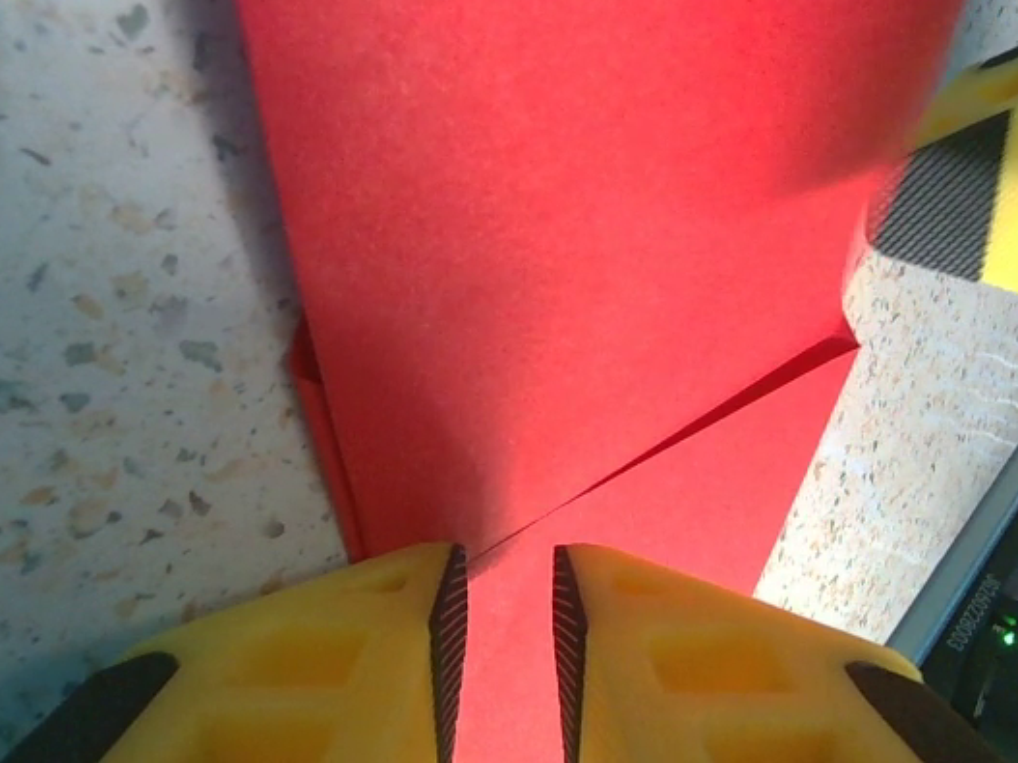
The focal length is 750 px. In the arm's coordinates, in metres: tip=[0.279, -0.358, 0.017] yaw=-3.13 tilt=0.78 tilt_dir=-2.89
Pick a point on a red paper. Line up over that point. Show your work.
Red paper: pixel (565, 76)
Going straight down, the gripper lands at: (483, 561)
Offset right in the picture ≈ 0.008 m
Offset up in the picture ≈ 0.060 m
Picture right, in the arm's axes = (cos(yaw), sin(yaw)) = (cos(-3.13), sin(-3.13)) = (-1.000, -0.012)
Picture up, in the arm's axes = (-sin(yaw), cos(yaw)) = (0.012, -1.000)
Move = offset right · picture right + offset up · picture up = 0.008 · (-1.000, -0.012) + 0.060 · (0.012, -1.000) = (-0.007, -0.060) m
New position = tip + move = (0.279, -0.358) + (-0.007, -0.060) = (0.272, -0.418) m
Distance to move = √((-0.007)² + (-0.060)²) = 0.060 m
Lined up before the move (within 0.02 m)? 0.060 ≥ 0.02, so no
